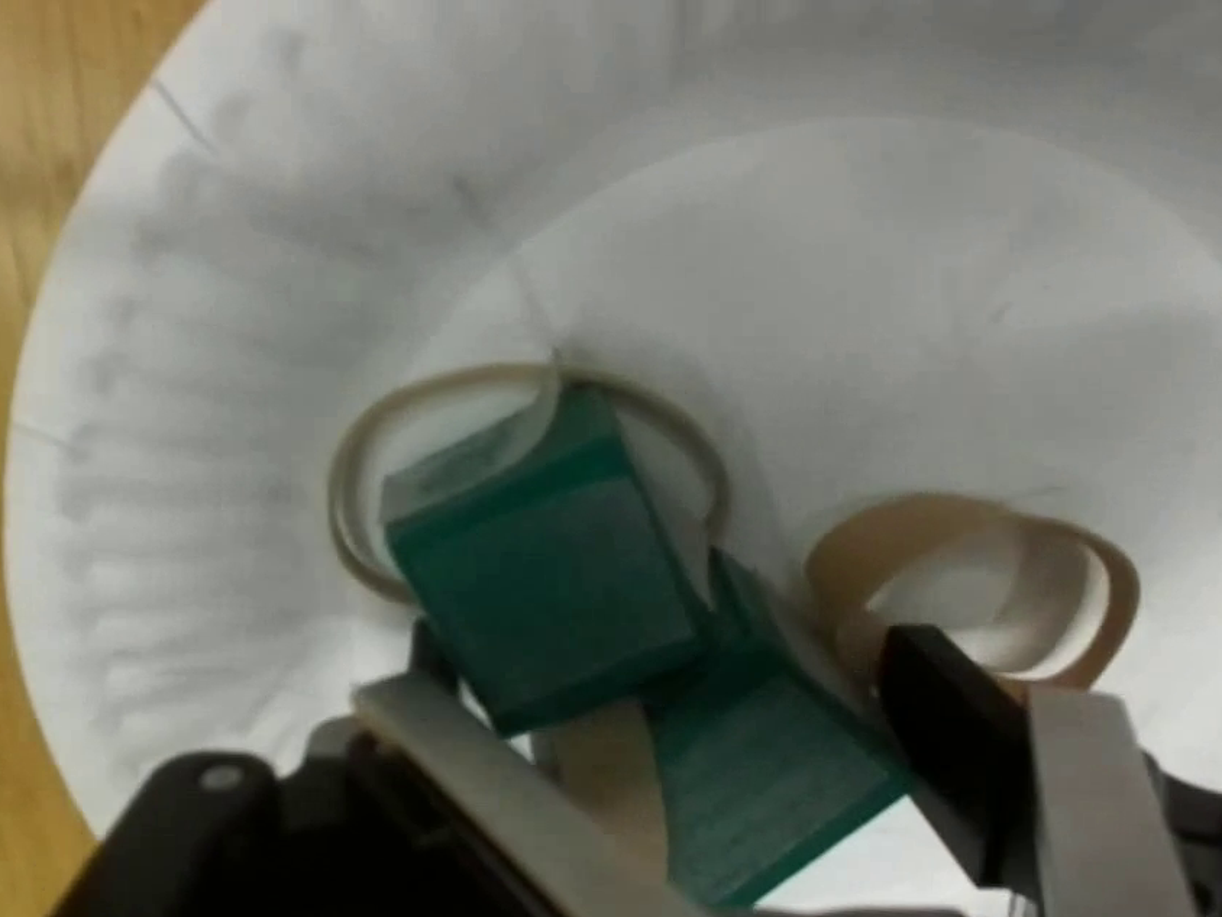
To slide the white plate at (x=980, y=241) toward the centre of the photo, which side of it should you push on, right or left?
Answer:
right
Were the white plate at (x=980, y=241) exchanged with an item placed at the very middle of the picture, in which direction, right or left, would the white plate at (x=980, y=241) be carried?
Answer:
left
